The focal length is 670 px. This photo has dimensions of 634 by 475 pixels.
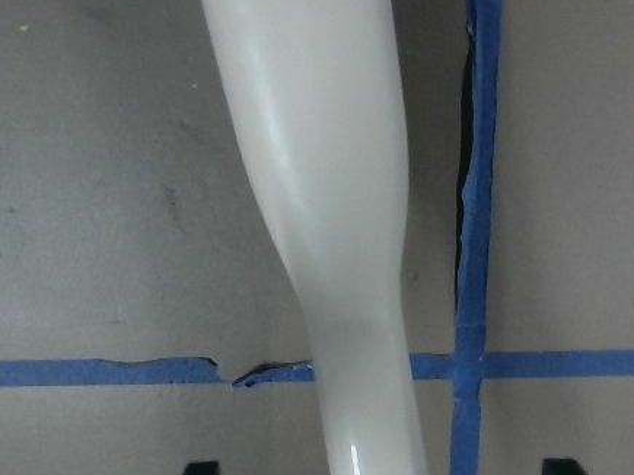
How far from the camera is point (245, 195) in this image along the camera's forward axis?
20.6cm

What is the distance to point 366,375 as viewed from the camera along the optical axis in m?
0.15

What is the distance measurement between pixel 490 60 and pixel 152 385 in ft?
0.49

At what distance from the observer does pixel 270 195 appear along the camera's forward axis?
0.15m

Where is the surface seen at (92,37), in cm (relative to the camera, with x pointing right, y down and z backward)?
(-6.3, -5.7, -19.2)

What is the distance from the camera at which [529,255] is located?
208mm

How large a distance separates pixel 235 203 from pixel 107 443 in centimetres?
10.2

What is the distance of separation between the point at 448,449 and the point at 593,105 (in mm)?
125

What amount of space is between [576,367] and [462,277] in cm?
5.1

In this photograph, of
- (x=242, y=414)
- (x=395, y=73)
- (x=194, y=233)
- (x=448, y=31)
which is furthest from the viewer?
(x=242, y=414)

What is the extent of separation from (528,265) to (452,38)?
7.4 centimetres

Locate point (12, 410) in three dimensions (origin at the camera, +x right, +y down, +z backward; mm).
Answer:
(-105, 60, -236)

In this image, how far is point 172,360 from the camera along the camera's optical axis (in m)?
0.23

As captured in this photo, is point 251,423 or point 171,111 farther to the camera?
point 251,423

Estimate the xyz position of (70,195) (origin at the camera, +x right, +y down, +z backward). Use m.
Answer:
(-0.075, -0.013, -0.208)

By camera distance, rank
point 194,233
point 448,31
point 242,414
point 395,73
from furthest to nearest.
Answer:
point 242,414, point 194,233, point 448,31, point 395,73

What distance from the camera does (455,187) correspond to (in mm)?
202

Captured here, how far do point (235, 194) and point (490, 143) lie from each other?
7.8 cm

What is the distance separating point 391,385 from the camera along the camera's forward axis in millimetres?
154

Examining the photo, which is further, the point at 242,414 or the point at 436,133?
the point at 242,414

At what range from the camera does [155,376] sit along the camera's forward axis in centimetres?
22.9

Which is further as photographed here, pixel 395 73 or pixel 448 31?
pixel 448 31

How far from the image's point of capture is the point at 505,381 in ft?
0.74
